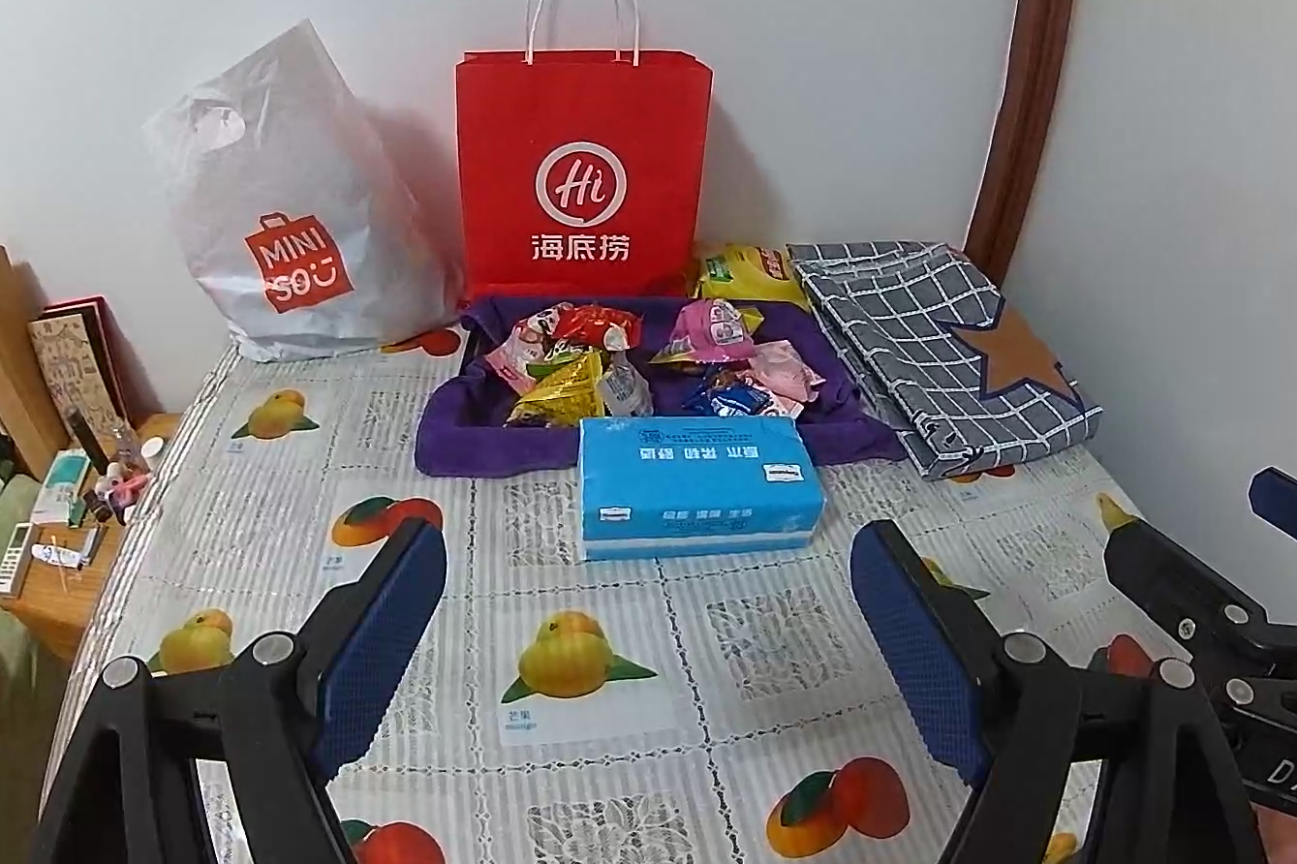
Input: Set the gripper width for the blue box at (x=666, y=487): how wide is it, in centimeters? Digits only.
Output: 9.2
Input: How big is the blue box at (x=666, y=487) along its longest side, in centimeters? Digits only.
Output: 15.3
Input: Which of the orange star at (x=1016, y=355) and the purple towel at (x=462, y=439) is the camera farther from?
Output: orange star
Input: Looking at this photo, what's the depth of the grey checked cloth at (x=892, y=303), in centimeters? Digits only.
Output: 64.0
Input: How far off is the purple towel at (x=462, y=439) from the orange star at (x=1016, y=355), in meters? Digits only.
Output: 0.561
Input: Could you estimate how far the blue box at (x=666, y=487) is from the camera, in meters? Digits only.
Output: 0.359
